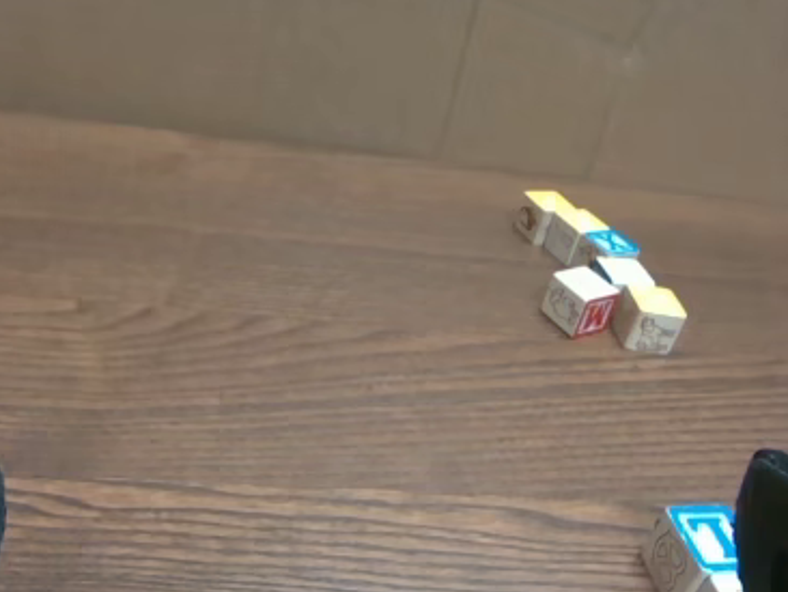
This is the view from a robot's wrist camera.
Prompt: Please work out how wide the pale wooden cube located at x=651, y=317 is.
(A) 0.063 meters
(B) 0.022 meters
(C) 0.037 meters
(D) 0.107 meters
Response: C

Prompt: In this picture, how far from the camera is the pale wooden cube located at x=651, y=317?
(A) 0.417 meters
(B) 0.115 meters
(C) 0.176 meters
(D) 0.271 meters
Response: A

